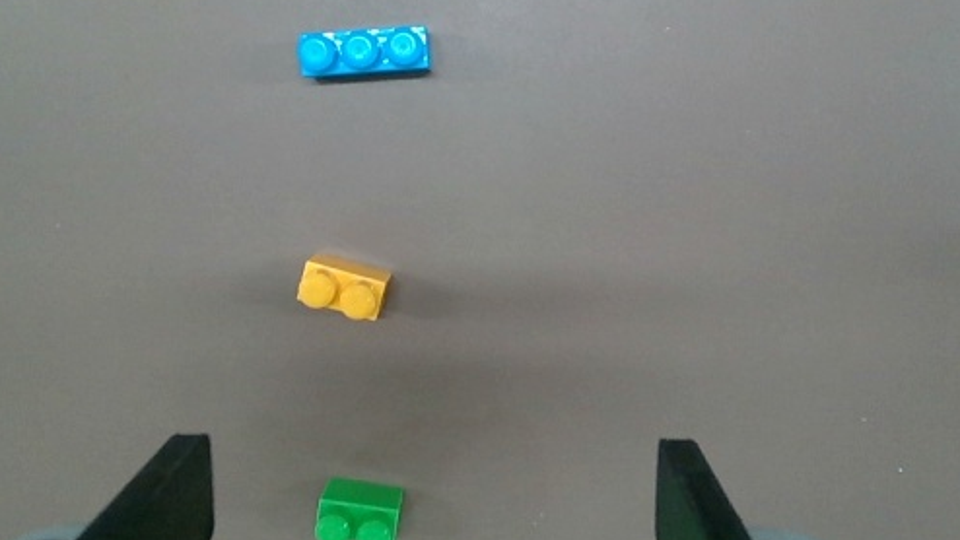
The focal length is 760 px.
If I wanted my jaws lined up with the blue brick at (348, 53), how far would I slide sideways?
89 millimetres to the left
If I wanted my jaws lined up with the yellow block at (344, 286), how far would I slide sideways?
96 millimetres to the left
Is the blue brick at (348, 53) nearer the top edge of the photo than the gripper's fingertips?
yes
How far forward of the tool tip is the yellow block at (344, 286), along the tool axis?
395 millimetres
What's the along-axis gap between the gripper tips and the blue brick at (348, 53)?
390 millimetres
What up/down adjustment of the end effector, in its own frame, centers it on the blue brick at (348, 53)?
112 millimetres up
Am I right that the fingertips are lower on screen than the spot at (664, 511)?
no
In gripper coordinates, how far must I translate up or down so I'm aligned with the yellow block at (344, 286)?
60 millimetres down
